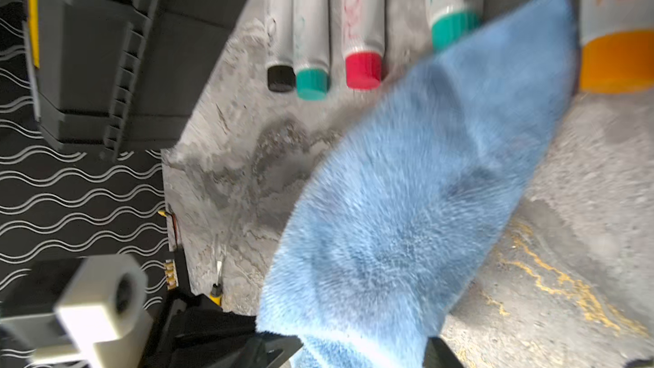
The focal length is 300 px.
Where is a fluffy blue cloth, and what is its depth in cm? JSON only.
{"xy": [401, 215], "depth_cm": 18.0}
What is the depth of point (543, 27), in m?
0.16
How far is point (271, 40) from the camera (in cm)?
30.5
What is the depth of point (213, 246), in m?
0.51
